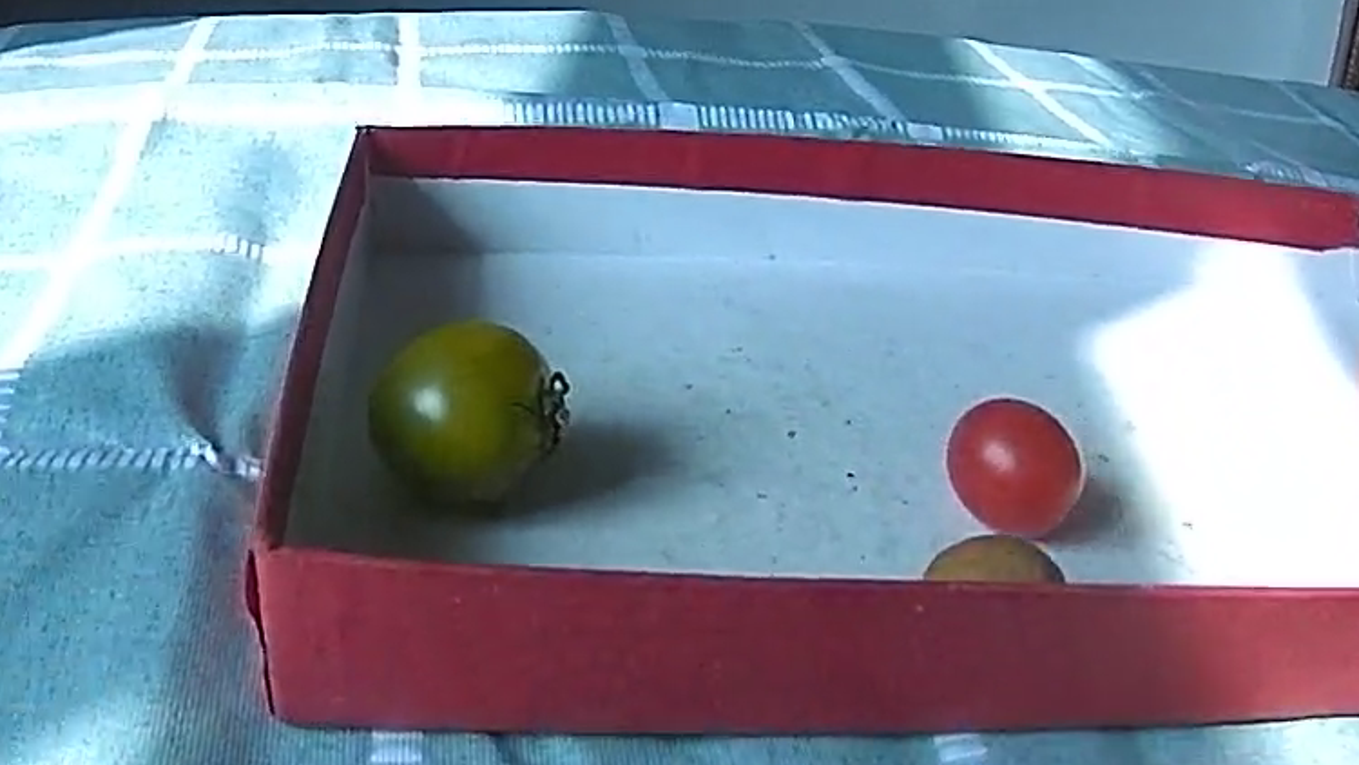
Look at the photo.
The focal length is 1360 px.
Starting from the centre of the picture, which direction leads toward the red tray located at (950, 653), left or right?
right
If this photo were rotated 90 degrees counterclockwise, would the small tan fruit located at (993, 561) be above or below the green tomato located at (470, 414)?
above
Split the photo with one vertical cut so the small tan fruit located at (993, 561) and the green tomato located at (470, 414) land in different parts: is the green tomato located at (470, 414) in the right or left part?
left
